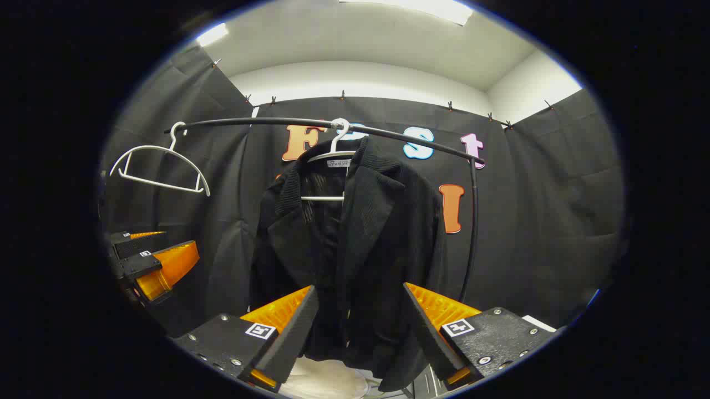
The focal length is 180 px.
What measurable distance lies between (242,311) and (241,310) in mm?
11

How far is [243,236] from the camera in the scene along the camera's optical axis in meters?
0.952

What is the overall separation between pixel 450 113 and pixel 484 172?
55.0 cm

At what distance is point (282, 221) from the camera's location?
0.321m

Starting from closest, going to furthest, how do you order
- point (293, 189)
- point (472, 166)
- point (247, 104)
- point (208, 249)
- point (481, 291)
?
point (293, 189), point (472, 166), point (208, 249), point (481, 291), point (247, 104)

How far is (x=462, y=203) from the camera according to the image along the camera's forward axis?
3.075 ft

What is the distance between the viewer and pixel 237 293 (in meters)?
0.800

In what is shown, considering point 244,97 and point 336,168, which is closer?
point 336,168

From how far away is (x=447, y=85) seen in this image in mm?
1690

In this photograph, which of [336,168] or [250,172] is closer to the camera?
[336,168]

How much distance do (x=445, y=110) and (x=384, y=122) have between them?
0.516 m

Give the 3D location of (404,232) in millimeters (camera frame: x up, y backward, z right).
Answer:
(-56, -291, 81)

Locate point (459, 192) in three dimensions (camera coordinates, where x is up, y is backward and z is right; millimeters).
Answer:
(77, -958, 629)

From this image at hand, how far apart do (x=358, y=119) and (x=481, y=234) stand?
1.160 metres

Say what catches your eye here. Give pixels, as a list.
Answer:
- hamper (324, 379)
- hanging black jacket (355, 249)

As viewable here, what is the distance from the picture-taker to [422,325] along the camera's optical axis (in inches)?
2.97

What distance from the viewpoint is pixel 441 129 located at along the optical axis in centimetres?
102.0

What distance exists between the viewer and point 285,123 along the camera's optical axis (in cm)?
35.1
